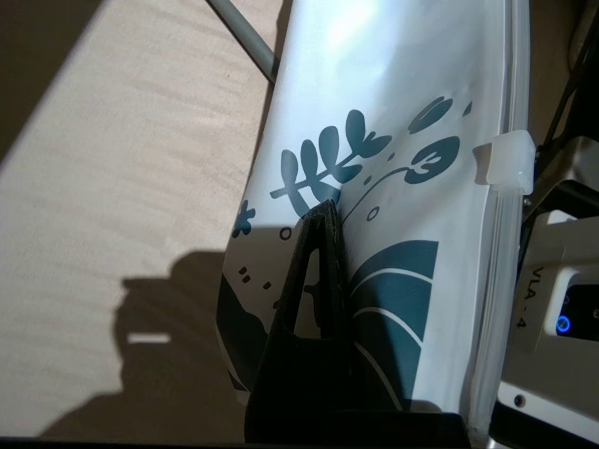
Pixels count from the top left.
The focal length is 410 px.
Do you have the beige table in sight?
Yep.

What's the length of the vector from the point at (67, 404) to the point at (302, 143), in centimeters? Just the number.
15.0

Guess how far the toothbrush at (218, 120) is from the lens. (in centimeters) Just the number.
Not visible.

